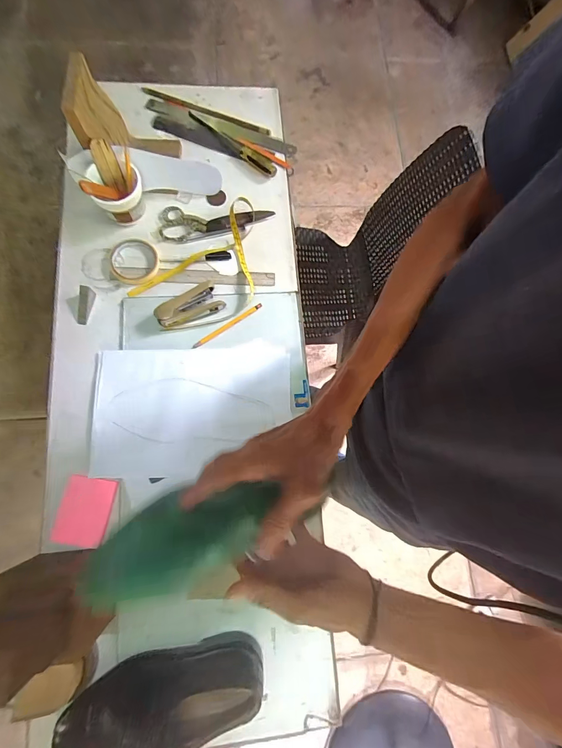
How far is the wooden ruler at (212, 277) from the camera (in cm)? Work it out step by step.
Opposite edges: (167, 279), (274, 283)
Actual size parallel to the image plane ≈ 20.1 cm
Apparent size = √((274 − 167)² + (283 − 279)²) = 107 px
Focal length ≈ 340 px
Distance = focal length × actual size ÷ apparent size = 340 × 20.1 ÷ 107 = 63.9 cm
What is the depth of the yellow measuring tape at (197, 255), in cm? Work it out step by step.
Opposite edges: (127, 293), (254, 292)
Actual size parallel to the image plane ≈ 23.6 cm
Apparent size = √((254 − 127)² + (293 − 292)²) = 127 px
Distance = focal length × actual size ÷ apparent size = 340 × 23.6 ÷ 127 = 63.2 cm
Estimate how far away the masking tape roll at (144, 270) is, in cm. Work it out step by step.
Opposite edges: (108, 262), (159, 262)
Actual size parallel to the image plane ≈ 9.3 cm
Apparent size = 159 − 108 = 51 px
Distance = focal length × actual size ÷ apparent size = 340 × 9.3 ÷ 51 = 62.0 cm
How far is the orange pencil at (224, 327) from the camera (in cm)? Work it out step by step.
Opposite edges: (193, 348), (261, 304)
Actual size parallel to the image plane ≈ 14.8 cm
Apparent size = √((261 − 193)² + (348 − 304)²) = 81 px
Distance = focal length × actual size ÷ apparent size = 340 × 14.8 ÷ 81 = 62.1 cm
